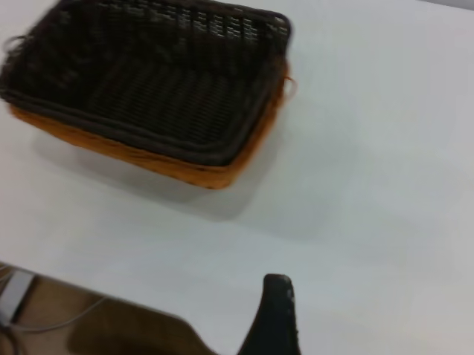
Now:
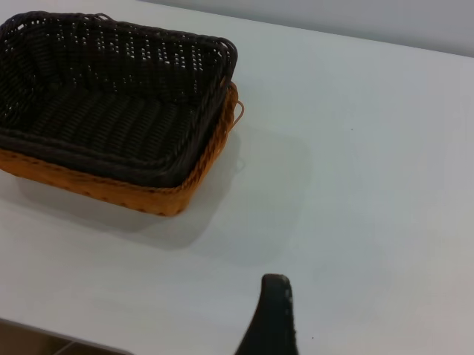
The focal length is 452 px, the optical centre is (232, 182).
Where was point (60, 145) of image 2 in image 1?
[118, 123]
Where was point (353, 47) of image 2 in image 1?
[413, 15]
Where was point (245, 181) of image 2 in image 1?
[293, 158]
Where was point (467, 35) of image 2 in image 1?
out of view
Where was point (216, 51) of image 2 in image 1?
[271, 26]
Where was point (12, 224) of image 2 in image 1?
[71, 192]
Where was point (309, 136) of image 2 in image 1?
[360, 112]
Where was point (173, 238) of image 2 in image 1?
[220, 213]
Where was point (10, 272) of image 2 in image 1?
[70, 237]
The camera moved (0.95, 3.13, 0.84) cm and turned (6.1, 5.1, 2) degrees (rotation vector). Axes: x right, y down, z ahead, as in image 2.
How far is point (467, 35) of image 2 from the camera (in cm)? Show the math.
Match in image 1: out of view, so can't triangulate
Estimated depth ≈ 75.4 cm
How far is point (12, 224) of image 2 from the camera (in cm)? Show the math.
Match in image 1: (71, 192)
Lens distortion: small
Without the rotation = (71, 192) rotated by (-6.1, -5.1, -2) degrees = (24, 248)
Shift in y = 248 − 224 = 24 px
Pixels from centre = 248 − 182 = 66 px
Depth = (focal length × move down − pixels from centre × move ahead) / shift = (452 × 3.13 − 66 × 0.84) / 24 = (1414.76 − 55.44) / 24 = 1359.32 / 24 = 56.6 cm
